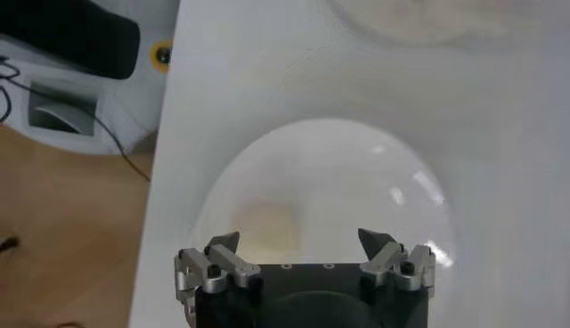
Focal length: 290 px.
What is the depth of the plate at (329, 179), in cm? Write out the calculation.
Real size ≈ 27.3 cm
Edge pixels: (217, 181), (445, 210)
Size in pixels = √((445 − 217)² + (210 − 181)²) = 230 px
Distance = focal length × real size / size in pixels = 290 × 27.3 / 230 = 34.4 cm
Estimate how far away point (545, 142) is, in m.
0.406
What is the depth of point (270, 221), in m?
0.350
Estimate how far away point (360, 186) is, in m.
0.365
